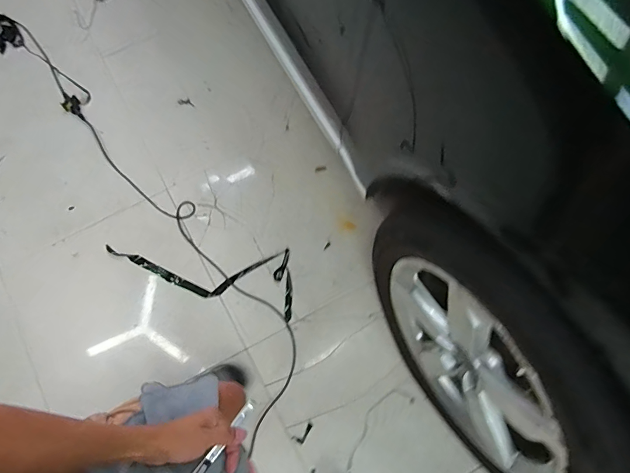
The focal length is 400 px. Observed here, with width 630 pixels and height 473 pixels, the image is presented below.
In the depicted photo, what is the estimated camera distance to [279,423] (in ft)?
3.721

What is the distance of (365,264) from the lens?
1.294m

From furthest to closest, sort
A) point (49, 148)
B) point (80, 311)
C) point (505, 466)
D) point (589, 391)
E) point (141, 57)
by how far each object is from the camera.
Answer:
1. point (141, 57)
2. point (49, 148)
3. point (80, 311)
4. point (505, 466)
5. point (589, 391)

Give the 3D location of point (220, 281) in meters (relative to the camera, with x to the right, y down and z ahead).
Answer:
(-0.306, 0.146, 1.243)

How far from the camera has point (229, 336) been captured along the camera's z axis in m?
1.197

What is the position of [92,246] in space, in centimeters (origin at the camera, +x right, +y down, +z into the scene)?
(-73.3, 3.3, 123.6)

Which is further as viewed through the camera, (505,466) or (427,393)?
(427,393)

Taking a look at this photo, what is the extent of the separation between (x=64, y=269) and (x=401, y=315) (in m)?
1.063

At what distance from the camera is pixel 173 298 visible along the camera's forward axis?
48.05 inches

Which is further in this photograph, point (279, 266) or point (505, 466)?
point (279, 266)

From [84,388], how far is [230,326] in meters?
0.477

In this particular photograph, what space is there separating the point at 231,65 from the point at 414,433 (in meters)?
1.397

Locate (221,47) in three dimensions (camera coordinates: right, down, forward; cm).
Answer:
(-35.9, -71.2, 151.2)

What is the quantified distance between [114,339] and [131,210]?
1.407 ft

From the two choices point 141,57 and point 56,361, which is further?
point 141,57

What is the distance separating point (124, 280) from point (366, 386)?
0.829 m

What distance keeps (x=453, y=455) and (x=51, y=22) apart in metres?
2.090

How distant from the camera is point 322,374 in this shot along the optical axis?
1189 millimetres

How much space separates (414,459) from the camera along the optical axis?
113.7 centimetres

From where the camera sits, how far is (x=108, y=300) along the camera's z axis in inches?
47.45

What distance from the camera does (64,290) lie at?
119.5 centimetres

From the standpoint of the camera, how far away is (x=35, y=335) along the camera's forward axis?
45.29 inches

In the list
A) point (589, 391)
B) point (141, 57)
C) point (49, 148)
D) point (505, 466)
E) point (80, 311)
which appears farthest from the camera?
point (141, 57)
